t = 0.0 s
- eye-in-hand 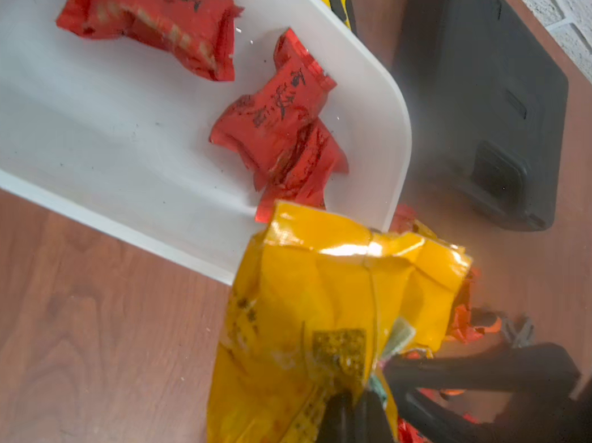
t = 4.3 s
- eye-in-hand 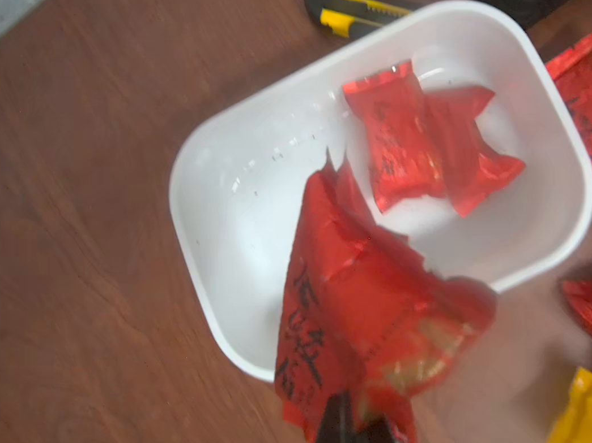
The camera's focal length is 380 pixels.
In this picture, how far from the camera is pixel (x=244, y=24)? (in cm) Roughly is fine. Close to 34cm.
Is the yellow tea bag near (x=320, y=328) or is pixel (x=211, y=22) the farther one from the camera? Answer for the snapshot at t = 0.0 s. Farther: pixel (x=211, y=22)
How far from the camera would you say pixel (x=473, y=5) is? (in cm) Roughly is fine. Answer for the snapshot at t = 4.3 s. Approximately 22cm.
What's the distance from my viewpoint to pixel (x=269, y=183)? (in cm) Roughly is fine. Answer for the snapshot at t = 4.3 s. 32cm from the camera.
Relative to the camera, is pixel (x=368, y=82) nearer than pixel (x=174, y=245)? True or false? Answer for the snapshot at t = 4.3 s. true
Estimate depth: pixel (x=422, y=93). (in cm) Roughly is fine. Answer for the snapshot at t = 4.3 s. 27cm, roughly.
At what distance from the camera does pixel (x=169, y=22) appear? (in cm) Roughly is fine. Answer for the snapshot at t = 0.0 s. Maybe 21cm.
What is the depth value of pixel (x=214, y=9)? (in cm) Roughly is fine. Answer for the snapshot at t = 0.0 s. Looks like 23cm.
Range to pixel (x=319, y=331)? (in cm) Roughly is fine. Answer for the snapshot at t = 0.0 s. Maybe 10cm.
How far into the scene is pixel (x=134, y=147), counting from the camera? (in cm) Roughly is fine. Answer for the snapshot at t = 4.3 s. It's about 37cm away.
